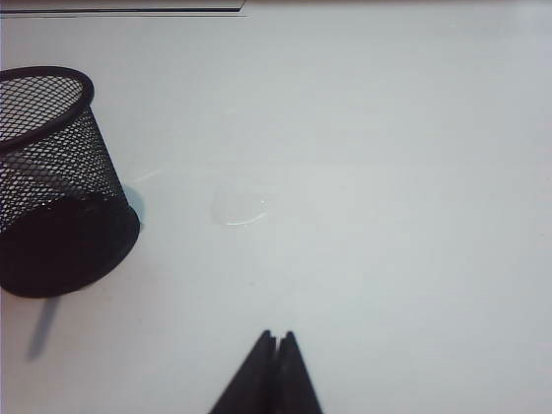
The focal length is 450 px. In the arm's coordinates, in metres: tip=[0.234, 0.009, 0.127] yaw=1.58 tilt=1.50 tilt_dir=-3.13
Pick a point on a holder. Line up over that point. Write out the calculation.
Holder: at (54, 187)
Spot straight below the gripper: below the image
Offset right in the image ≈ -0.131 m
Offset up in the image ≈ 0.126 m
Image right, in the arm's axes = (cos(yaw), sin(yaw)) = (cos(1.58), sin(1.58)) = (-0.009, 1.000)
Image up, in the arm's axes = (-sin(yaw), cos(yaw)) = (-1.000, -0.009)
Move = offset right × image right + offset up × image up = -0.131 × (-0.009, 1.000) + 0.126 × (-1.000, -0.009) = (-0.125, -0.132) m
Target = tip + move = (0.234, 0.009) + (-0.125, -0.132) = (0.109, -0.123) m
Distance to move = √((-0.125)² + (-0.132)²) = 0.182 m
Lined up to begin with (within 0.02 m)? 0.182 ≥ 0.02, so no
